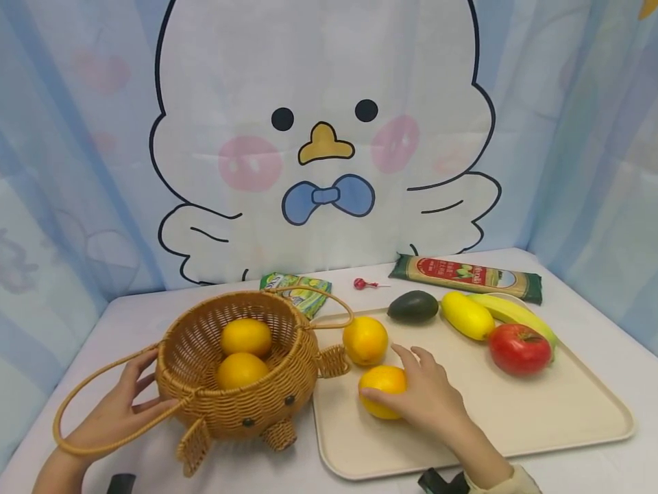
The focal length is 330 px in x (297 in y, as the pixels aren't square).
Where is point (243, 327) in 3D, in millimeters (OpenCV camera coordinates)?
(-144, 149, 549)

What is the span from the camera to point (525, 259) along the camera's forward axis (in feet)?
2.533

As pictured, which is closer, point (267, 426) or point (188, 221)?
point (267, 426)

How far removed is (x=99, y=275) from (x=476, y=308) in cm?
78.6

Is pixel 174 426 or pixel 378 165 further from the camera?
pixel 378 165

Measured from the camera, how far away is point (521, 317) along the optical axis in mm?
599

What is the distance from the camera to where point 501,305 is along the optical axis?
623 mm

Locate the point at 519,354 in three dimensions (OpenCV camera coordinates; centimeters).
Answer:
(28.0, 17.5, 50.1)

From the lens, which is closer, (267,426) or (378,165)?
(267,426)

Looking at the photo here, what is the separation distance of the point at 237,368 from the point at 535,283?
1.985ft

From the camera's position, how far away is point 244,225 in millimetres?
697

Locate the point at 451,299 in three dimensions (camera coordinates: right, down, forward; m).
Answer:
(0.233, 0.110, 0.642)

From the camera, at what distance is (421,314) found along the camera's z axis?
2.059ft

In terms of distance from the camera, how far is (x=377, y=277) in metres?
0.768

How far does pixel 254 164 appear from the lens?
23.70 inches

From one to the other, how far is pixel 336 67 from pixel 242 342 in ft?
1.732

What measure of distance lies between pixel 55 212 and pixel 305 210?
0.465m

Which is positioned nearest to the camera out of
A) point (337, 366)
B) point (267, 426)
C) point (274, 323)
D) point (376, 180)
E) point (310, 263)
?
point (267, 426)

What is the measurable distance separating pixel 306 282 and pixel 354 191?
242 millimetres

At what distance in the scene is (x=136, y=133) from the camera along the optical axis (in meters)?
0.561

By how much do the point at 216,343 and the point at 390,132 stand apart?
534 millimetres

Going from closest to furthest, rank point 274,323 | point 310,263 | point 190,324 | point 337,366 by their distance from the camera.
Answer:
1. point 337,366
2. point 190,324
3. point 274,323
4. point 310,263

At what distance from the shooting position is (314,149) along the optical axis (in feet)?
2.153
